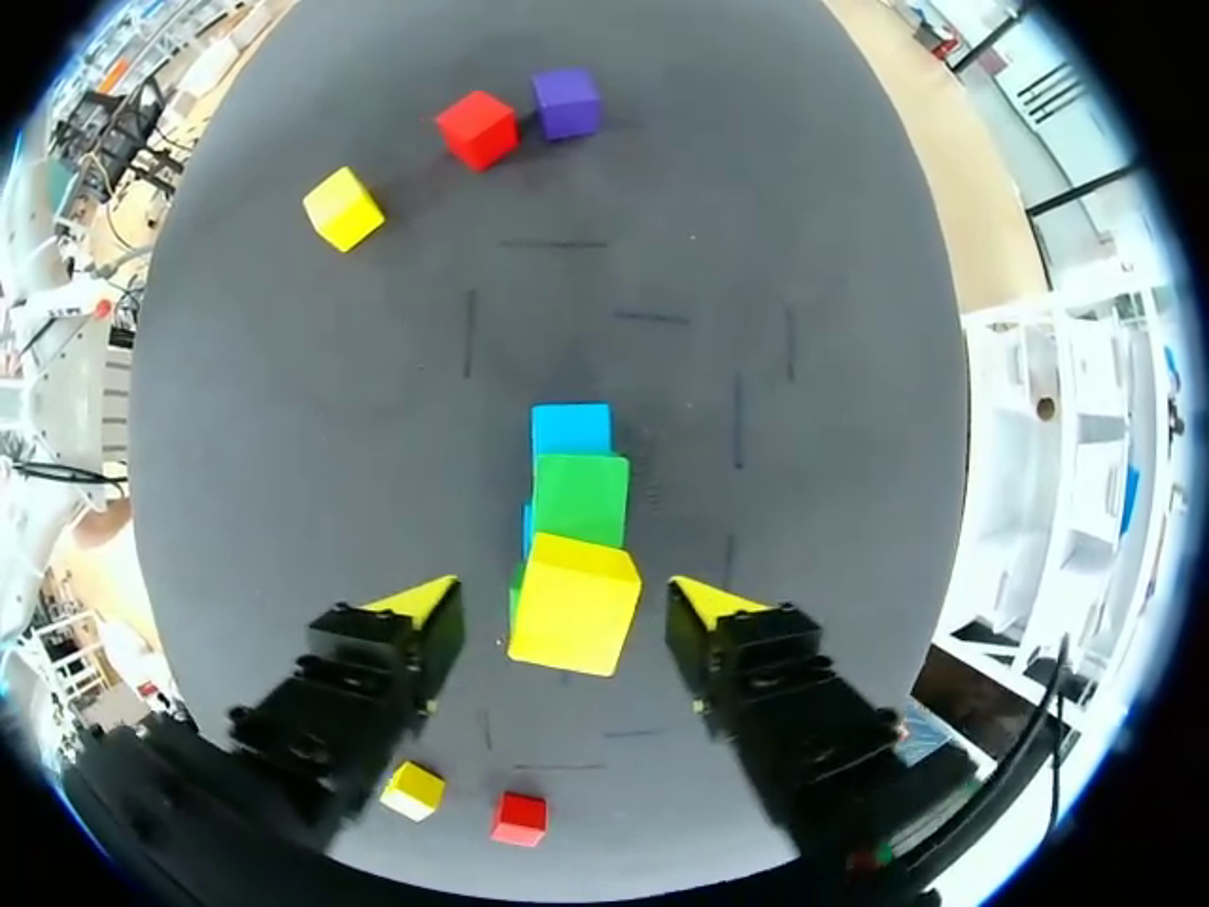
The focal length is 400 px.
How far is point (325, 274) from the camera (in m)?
0.175
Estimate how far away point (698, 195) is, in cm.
18.0
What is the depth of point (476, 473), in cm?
18.2
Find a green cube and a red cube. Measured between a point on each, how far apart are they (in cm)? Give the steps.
Green cube: at (580, 490), depth ≈ 12.5 cm
Red cube: at (480, 133), depth ≈ 14.8 cm
Difference in the image plane ≈ 17.3 cm
Depth difference = 14.8 - 12.5 = 2.3 cm
Straight-line distance = √(difference in the image plane² + depth difference²) = √(17.3² + 2.3²) = 17.5 cm
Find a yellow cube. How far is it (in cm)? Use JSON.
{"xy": [342, 208], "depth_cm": 14.7}
